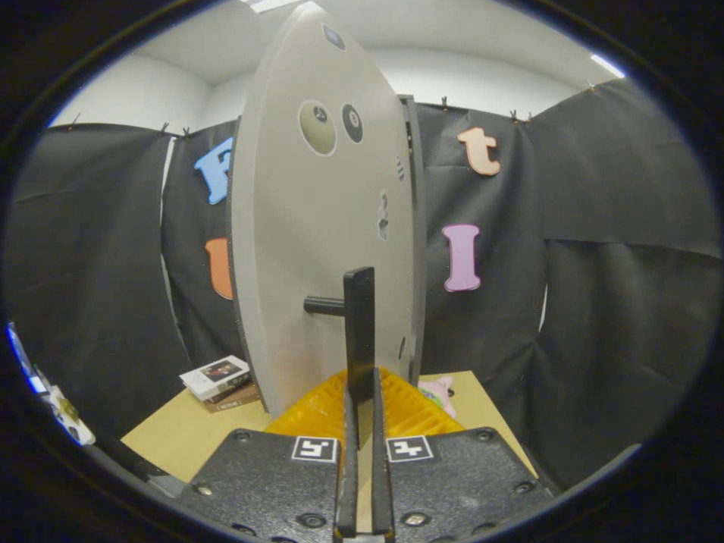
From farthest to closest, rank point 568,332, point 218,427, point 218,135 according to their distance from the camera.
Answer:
point 218,135
point 568,332
point 218,427

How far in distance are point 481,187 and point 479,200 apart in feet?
0.213

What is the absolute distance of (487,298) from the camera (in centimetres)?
91.3

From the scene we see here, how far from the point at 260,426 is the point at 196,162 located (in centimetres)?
134.9

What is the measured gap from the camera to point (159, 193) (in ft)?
2.870

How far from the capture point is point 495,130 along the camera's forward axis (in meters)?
0.788

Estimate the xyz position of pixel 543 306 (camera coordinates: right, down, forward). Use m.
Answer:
(0.807, 0.165, 0.883)

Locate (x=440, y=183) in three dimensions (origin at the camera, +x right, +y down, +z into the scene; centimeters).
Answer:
(30.0, -38.6, 86.4)

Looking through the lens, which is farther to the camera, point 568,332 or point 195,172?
point 195,172

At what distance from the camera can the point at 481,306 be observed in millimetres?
921

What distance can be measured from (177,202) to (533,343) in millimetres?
1887

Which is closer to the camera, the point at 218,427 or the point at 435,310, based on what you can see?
the point at 218,427

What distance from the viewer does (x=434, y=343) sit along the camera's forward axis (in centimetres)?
96.7

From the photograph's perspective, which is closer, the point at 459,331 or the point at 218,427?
the point at 218,427

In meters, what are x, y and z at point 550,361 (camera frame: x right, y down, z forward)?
(0.858, 0.454, 0.815)

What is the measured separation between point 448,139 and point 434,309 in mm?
791

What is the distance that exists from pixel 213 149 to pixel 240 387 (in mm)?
1239

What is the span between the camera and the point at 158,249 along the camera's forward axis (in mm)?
900

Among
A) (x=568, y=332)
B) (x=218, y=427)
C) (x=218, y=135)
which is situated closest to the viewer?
(x=218, y=427)

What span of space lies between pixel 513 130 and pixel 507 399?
1.498 m

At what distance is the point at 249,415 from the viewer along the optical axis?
2.048ft

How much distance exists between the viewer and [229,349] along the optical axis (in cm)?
99.5

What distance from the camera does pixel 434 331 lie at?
0.957m
